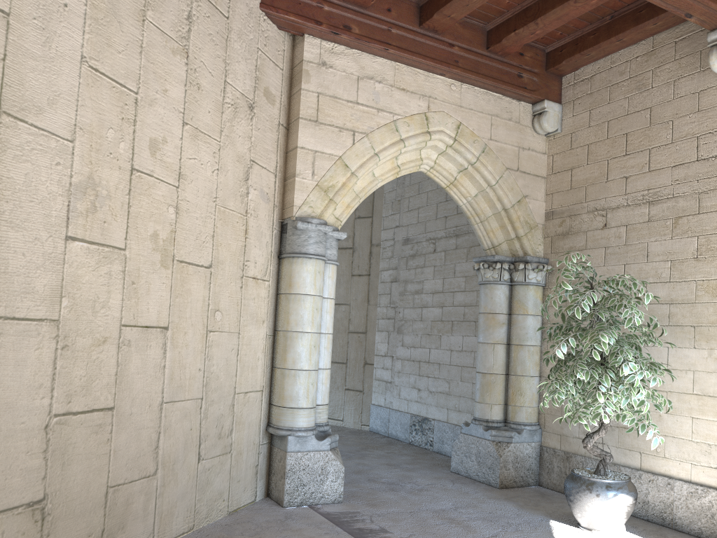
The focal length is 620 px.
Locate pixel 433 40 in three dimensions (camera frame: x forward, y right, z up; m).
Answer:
(4.25, 0.52, 1.77)

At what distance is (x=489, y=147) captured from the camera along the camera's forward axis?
4.64 metres

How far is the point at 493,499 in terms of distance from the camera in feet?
13.8

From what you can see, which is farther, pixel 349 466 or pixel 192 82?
pixel 349 466

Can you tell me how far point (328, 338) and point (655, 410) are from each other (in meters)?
2.12

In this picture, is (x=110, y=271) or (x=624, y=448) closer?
(x=110, y=271)

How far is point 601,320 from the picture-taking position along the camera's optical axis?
3.76 m

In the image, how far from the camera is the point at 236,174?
3468 mm

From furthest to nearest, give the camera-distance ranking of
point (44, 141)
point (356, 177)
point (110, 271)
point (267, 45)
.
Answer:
point (356, 177)
point (267, 45)
point (110, 271)
point (44, 141)

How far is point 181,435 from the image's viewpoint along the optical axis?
3068 mm

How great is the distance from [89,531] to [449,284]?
406cm

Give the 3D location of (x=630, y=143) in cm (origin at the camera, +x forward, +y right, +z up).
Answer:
(424, 186, 106)

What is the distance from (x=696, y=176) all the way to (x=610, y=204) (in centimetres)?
63

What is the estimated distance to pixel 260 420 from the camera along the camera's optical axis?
383 centimetres

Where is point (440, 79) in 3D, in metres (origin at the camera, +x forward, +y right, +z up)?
(4.43, 0.59, 1.56)

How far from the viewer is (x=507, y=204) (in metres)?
4.70

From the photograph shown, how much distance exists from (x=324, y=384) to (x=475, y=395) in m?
1.41

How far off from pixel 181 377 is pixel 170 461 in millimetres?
400

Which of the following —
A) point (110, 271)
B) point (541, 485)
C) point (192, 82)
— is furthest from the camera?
point (541, 485)

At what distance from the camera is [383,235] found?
23.2 feet

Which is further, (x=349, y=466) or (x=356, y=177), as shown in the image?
(x=349, y=466)

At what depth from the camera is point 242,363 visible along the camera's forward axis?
360cm

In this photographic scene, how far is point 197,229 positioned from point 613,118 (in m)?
3.04
